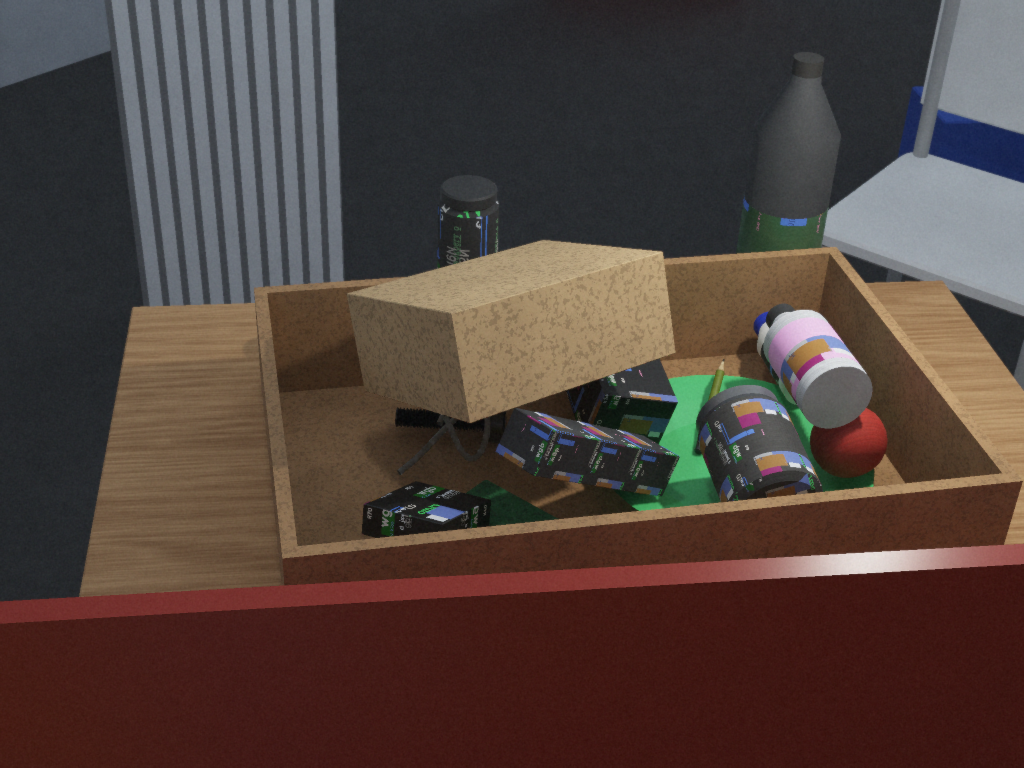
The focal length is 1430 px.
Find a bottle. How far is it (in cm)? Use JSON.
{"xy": [815, 367], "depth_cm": 125.9}
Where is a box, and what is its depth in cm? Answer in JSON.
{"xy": [512, 326], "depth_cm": 116.3}
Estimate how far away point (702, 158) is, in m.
3.711
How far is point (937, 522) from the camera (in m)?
1.175
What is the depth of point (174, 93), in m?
2.734
